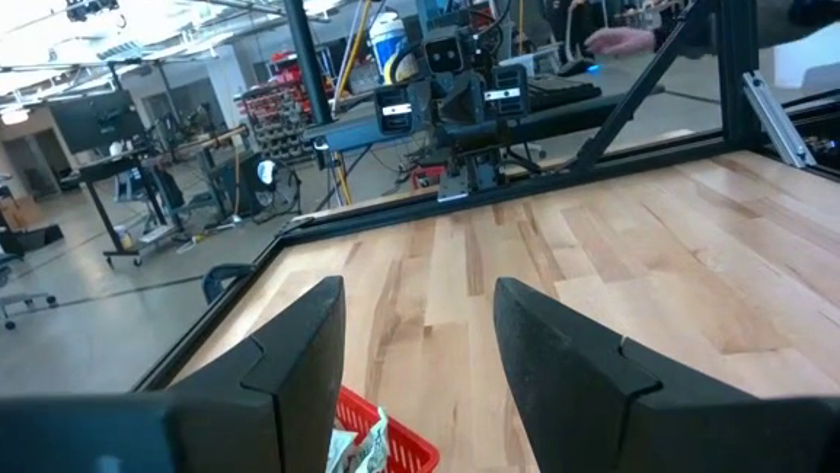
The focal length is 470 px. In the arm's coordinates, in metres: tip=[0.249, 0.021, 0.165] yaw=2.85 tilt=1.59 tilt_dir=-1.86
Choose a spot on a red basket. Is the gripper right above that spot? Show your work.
Red basket: pixel (408, 444)
Spot straight below the gripper: below the picture
Gap right in the picture ~ -0.035 m
Gap up in the picture ~ 0.110 m
Picture right, in the arm's axes = (cos(yaw), sin(yaw)) = (cos(2.85), sin(2.85)) = (-0.958, 0.287)
Picture up, in the arm's axes = (-sin(yaw), cos(yaw)) = (-0.287, -0.958)
Move = gap right * picture right + gap up * picture up = -0.035 * (-0.958, 0.287) + 0.110 * (-0.287, -0.958) = (0.002, -0.115) m
Goal = tip + move = (0.249, 0.021) + (0.002, -0.115) = (0.251, -0.094) m
Distance to move = sqrt(0.002**2 + (-0.115)**2) = 0.115 m
Lined up (within 0.02 m)? 0.115 >= 0.02, so no
